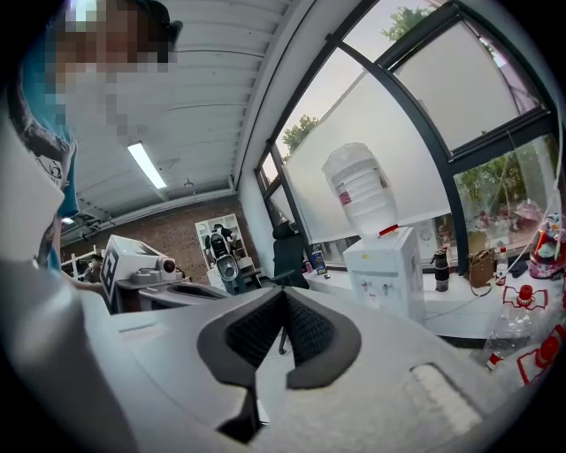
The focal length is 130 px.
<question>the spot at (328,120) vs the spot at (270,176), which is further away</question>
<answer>the spot at (270,176)</answer>
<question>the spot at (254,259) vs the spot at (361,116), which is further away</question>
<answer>the spot at (254,259)</answer>
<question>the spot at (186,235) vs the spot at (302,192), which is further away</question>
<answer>the spot at (186,235)</answer>
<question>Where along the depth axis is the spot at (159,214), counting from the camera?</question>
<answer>approximately 8.2 feet</answer>
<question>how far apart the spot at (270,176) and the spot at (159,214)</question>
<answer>approximately 9.0 feet</answer>
